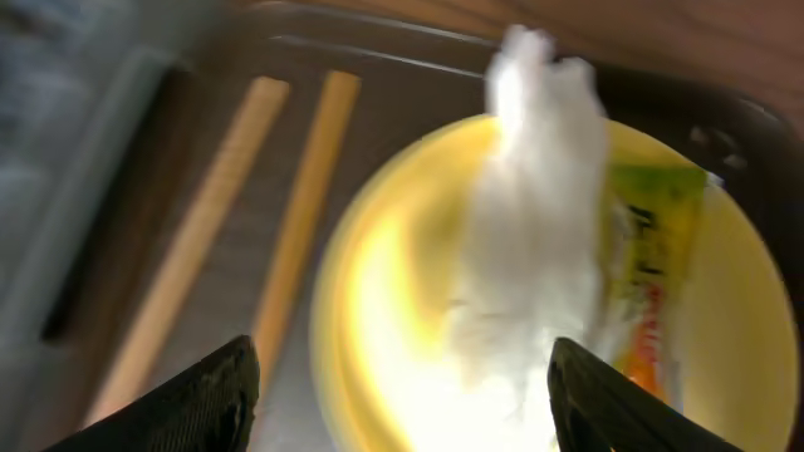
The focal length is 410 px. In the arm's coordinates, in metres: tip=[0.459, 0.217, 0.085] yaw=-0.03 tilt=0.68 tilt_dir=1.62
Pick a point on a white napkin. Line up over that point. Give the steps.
White napkin: pixel (528, 252)
Spot straight below the gripper: (411, 353)
Error right in the image: about 0.050 m
Error up in the image: about 0.042 m
Image right, in the arm's axes = (cos(yaw), sin(yaw)) = (cos(-0.03), sin(-0.03)) = (1.000, -0.030)
Image up, in the arm's axes = (-sin(yaw), cos(yaw)) = (0.030, 1.000)
Move = error right * image right + error up * image up = 0.050 * (1.000, -0.030) + 0.042 * (0.030, 1.000) = (0.051, 0.041) m
Target = tip + move = (0.459, 0.217) + (0.051, 0.041) = (0.510, 0.258) m
Distance to move = sqrt(0.051^2 + 0.041^2) = 0.065 m
Already lined up (within 0.02 m)? 0.065 >= 0.02, so no
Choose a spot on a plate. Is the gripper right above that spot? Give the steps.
Plate: pixel (378, 328)
Spot straight below the gripper: (411, 353)
Error right in the image: about -0.014 m
Error up in the image: about 0.010 m
Image right, in the arm's axes = (cos(yaw), sin(yaw)) = (cos(-0.03), sin(-0.03)) = (1.000, -0.030)
Image up, in the arm's axes = (-sin(yaw), cos(yaw)) = (0.030, 1.000)
Move = error right * image right + error up * image up = -0.014 * (1.000, -0.030) + 0.010 * (0.030, 1.000) = (-0.014, 0.010) m
Target = tip + move = (0.459, 0.217) + (-0.014, 0.010) = (0.445, 0.227) m
Distance to move = sqrt((-0.014)^2 + 0.010^2) = 0.017 m
Lined up (within 0.02 m)? 0.017 < 0.02, so yes
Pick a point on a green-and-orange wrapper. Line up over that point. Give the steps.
Green-and-orange wrapper: pixel (653, 276)
Spot straight below the gripper: (411, 353)
Error right in the image: about 0.103 m
Error up in the image: about 0.032 m
Image right, in the arm's axes = (cos(yaw), sin(yaw)) = (cos(-0.03), sin(-0.03)) = (1.000, -0.030)
Image up, in the arm's axes = (-sin(yaw), cos(yaw)) = (0.030, 1.000)
Move = error right * image right + error up * image up = 0.103 * (1.000, -0.030) + 0.032 * (0.030, 1.000) = (0.104, 0.029) m
Target = tip + move = (0.459, 0.217) + (0.104, 0.029) = (0.563, 0.246) m
Distance to move = sqrt(0.104^2 + 0.029^2) = 0.108 m
Already lined up (within 0.02 m)? 0.108 >= 0.02, so no
